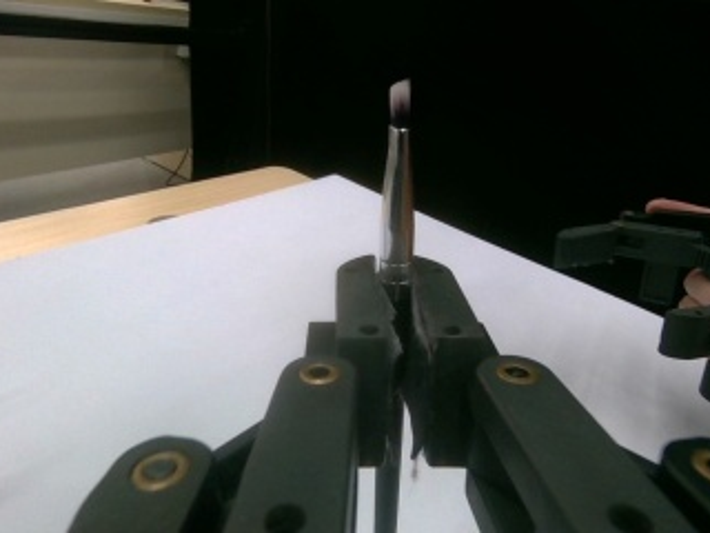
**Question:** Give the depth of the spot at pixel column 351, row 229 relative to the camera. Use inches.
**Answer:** 20.7 in

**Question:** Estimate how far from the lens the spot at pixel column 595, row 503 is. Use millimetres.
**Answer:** 48 mm

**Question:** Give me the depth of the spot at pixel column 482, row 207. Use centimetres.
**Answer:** 108.8 cm

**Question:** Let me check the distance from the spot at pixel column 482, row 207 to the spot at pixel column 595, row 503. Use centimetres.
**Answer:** 108.3 cm

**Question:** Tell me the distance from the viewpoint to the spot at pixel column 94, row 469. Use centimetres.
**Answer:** 23.1 cm

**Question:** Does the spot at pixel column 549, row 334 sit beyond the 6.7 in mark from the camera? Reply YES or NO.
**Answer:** YES

